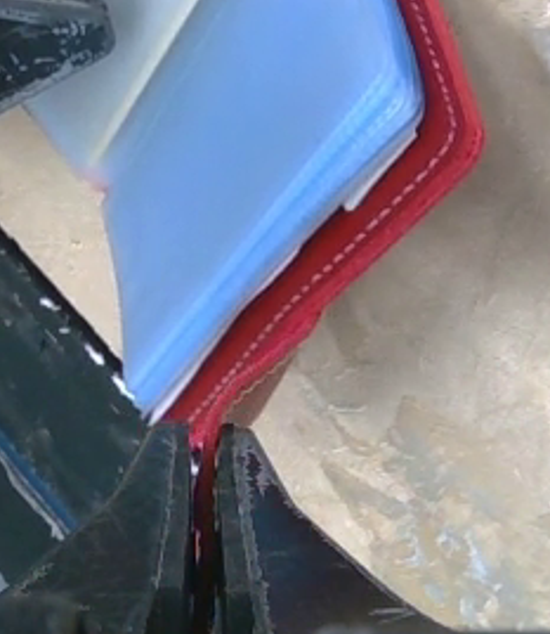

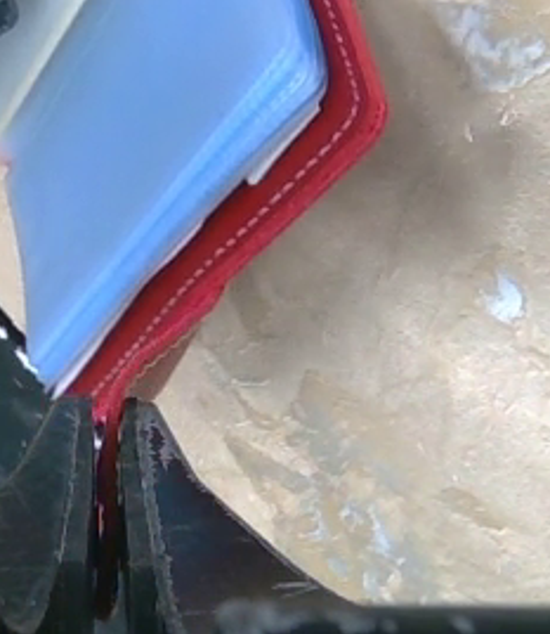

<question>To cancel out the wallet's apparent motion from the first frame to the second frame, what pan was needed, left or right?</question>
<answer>left</answer>
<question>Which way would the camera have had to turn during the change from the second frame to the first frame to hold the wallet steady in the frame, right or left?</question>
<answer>right</answer>
